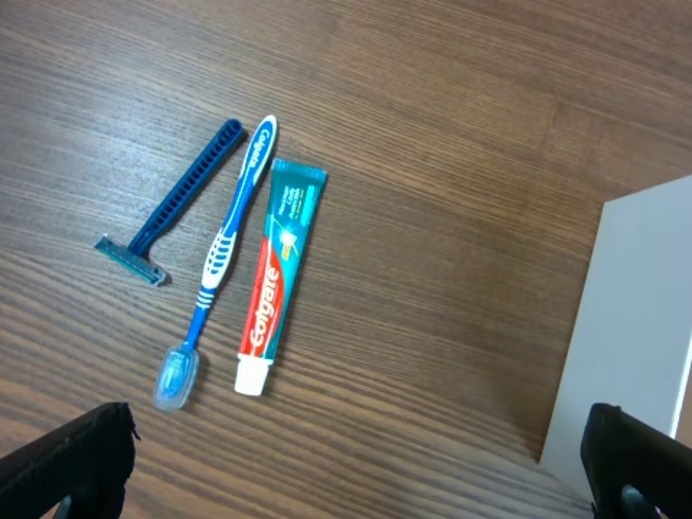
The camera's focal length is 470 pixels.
Q1. How much farther away does the surface at <42, 175> sit than the surface at <619, 489>? Measure in centimeters. Leave out the unit.
A1. 21.0

Q2. Find the distance between the surface at <203, 82> and the surface at <276, 159>. Measure in centimeters. Leave out the unit.
A2. 7.0

Q3. How much distance separates the camera from the surface at <61, 274>? Measure in centimeters. Leave out the unit.
A3. 28.7

Q4. How far into the scene is the surface at <276, 159>, counting from the camera? Measure in centimeters. Leave out the unit.
A4. 29.9

Q5. I'd like to know the distance between the surface at <303, 206> and the surface at <101, 114>. Measure in centimeters. Leave out the unit.
A5. 14.0

Q6. Depth reading at the surface at <203, 82>? Measure in centimeters. Leave out the unit.
A6. 30.5

Q7. Can you measure the surface at <619, 489> to the surface at <61, 274>? Measure in centimeters. Leave out the unit.
A7. 30.4

